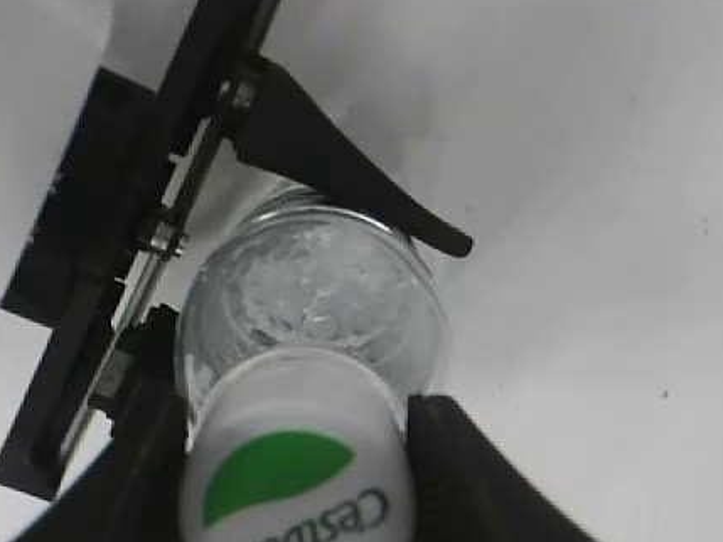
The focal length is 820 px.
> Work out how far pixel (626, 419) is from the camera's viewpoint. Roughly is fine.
About 0.28 m
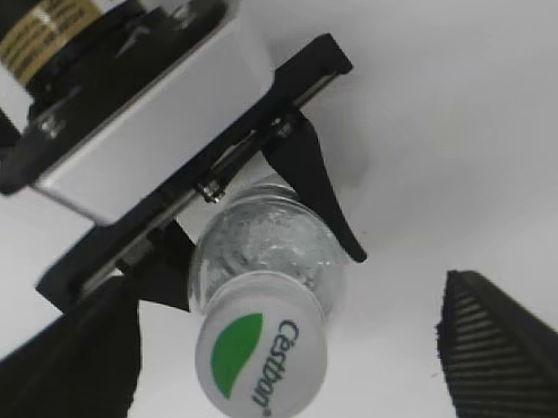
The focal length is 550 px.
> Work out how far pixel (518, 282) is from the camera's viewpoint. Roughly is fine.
About 0.30 m
